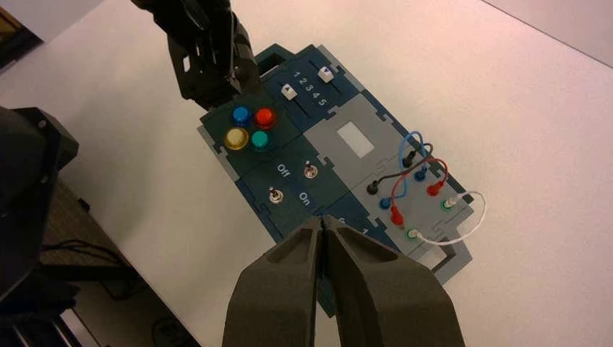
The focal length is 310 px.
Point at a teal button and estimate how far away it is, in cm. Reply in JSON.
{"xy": [260, 136], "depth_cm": 40.0}
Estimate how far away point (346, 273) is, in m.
0.09
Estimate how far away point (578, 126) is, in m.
0.47
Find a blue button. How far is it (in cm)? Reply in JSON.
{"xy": [241, 115], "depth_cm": 41.2}
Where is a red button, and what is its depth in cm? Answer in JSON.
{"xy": [264, 115], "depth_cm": 40.9}
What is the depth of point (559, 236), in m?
0.42
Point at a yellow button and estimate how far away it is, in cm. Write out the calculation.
Location: (237, 135)
Edge pixels: (224, 138), (248, 138)
Size in pixels = 248 - 224 = 24 px
Actual size ≈ 3.1 cm
Depth = focal length * actual size / size in pixels = 310 * 3.1 / 24 = 40.0 cm
